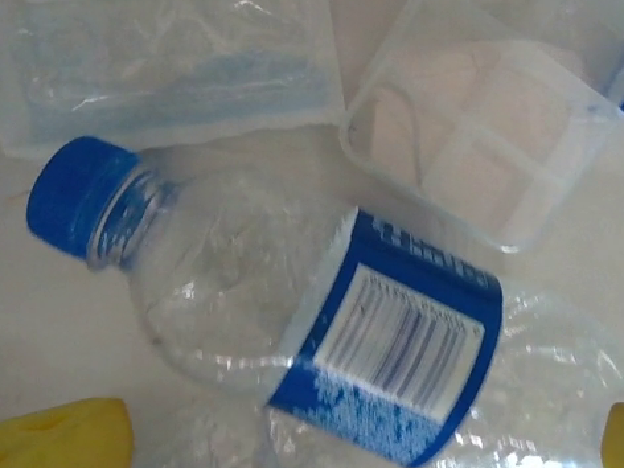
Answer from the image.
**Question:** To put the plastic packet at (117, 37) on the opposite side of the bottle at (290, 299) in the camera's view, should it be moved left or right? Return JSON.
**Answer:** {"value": "right"}

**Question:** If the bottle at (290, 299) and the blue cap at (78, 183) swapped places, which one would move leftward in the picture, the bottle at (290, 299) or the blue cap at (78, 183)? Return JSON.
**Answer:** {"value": "the bottle"}

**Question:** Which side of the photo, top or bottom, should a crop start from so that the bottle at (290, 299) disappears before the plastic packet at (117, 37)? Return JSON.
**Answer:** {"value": "bottom"}

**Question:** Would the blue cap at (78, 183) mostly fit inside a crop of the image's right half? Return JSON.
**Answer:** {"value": "no"}

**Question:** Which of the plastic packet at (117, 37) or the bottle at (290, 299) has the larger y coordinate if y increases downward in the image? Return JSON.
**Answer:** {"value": "the bottle"}

